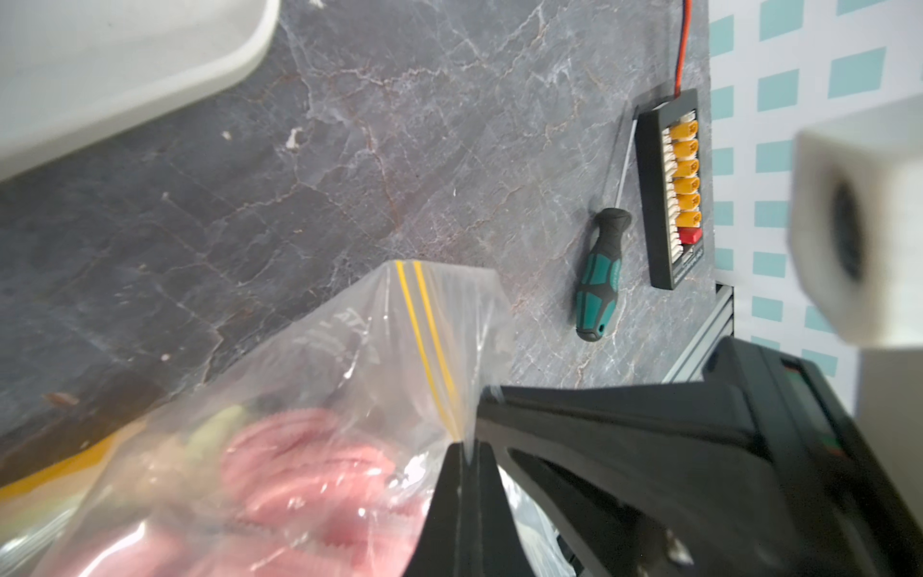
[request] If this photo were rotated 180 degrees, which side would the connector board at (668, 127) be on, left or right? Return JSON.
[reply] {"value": "left"}
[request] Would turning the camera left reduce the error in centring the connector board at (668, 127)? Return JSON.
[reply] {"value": "no"}
